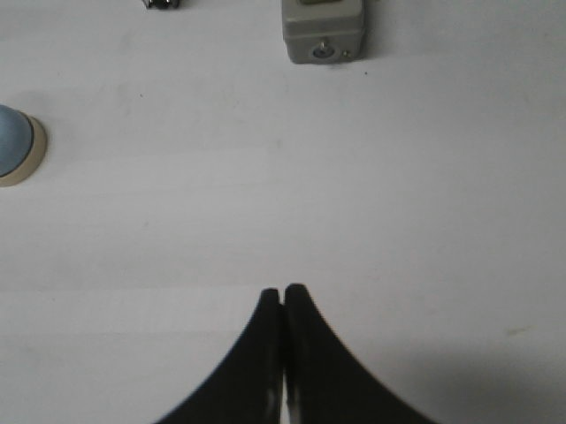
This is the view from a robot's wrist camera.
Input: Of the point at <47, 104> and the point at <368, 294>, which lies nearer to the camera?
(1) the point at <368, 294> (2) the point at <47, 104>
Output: (1)
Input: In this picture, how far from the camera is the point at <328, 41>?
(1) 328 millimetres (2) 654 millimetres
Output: (1)
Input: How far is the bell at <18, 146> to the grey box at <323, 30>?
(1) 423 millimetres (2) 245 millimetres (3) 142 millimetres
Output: (2)
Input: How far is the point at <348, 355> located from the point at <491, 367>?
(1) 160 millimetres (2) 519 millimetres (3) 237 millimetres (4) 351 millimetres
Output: (3)
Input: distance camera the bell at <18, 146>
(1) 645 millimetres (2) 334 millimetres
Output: (2)
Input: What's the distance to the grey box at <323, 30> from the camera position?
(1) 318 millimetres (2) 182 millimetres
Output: (1)
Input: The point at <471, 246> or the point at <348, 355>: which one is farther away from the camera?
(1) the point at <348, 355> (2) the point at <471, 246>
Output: (2)
